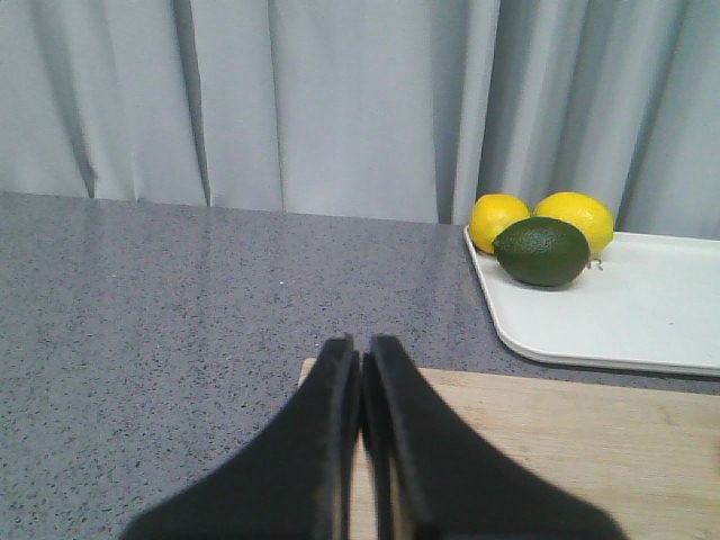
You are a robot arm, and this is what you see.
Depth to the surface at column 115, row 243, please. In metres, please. Depth: 0.558m.
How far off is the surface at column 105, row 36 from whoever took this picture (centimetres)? Its depth is about 58.4cm.
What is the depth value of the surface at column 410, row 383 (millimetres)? About 98mm from the camera.
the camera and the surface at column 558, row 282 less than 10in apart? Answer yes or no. No.
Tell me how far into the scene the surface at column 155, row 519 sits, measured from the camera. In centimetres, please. About 5.8cm from the camera.
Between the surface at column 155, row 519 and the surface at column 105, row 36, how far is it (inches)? They're about 24.9in apart.
